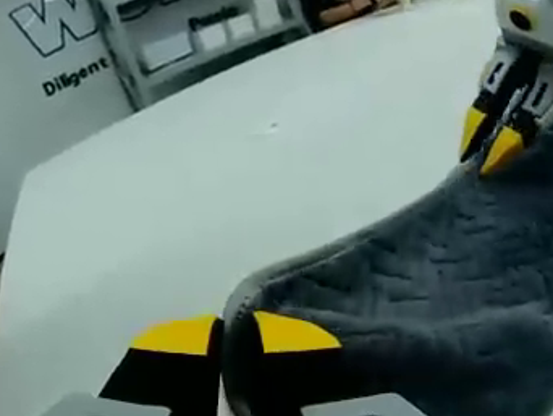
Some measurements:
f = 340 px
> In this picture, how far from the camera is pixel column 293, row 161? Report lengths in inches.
17 inches.
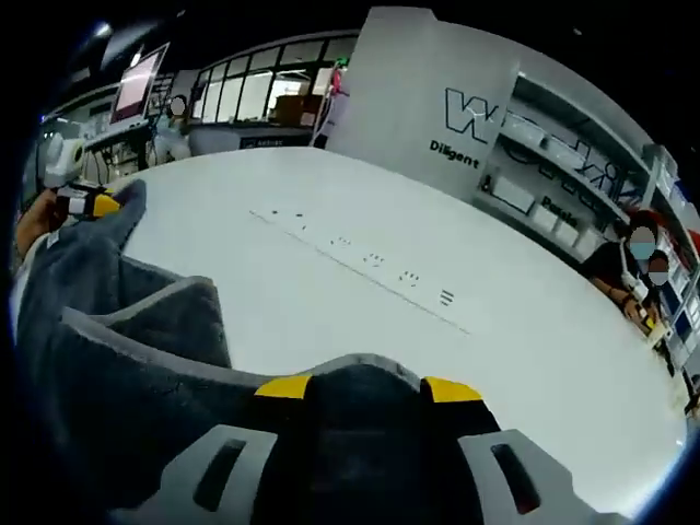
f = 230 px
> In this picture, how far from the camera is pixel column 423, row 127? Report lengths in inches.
76 inches.
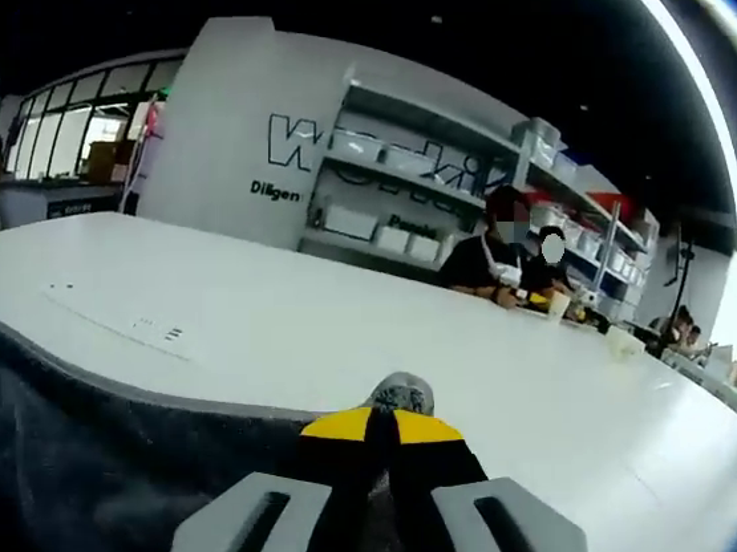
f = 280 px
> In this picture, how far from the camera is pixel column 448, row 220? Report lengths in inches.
100 inches.
